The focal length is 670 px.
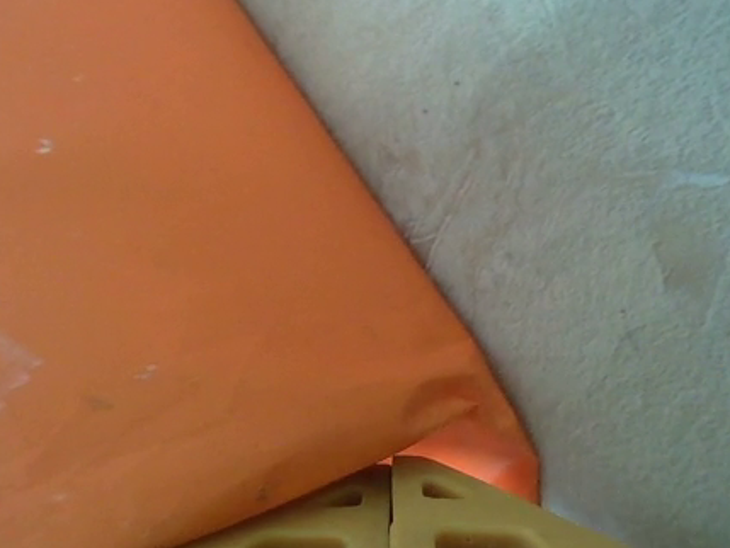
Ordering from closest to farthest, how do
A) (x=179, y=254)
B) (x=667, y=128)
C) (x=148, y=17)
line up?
(x=667, y=128), (x=179, y=254), (x=148, y=17)

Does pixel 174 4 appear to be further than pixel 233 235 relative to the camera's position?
Yes

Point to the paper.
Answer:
[108,273]

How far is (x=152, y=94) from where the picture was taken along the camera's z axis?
0.098m

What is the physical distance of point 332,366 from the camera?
0.261 ft

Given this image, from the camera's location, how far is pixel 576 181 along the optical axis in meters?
0.074

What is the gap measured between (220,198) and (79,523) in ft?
0.141

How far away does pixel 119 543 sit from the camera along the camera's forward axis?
64 millimetres

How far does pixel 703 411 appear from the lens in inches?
2.72

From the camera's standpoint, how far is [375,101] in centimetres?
10.1

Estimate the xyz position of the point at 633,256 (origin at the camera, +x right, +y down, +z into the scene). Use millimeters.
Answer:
(29, -2, 71)

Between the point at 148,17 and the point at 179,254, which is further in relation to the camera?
the point at 148,17

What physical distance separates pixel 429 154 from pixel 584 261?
1.12 inches

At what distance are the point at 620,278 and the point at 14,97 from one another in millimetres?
82

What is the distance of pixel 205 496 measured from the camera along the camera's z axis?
0.223 feet

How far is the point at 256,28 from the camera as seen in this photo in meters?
0.125

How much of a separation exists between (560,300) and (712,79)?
3.2 cm

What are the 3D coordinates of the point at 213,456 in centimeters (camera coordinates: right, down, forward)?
(-1.5, 1.9, 7.0)
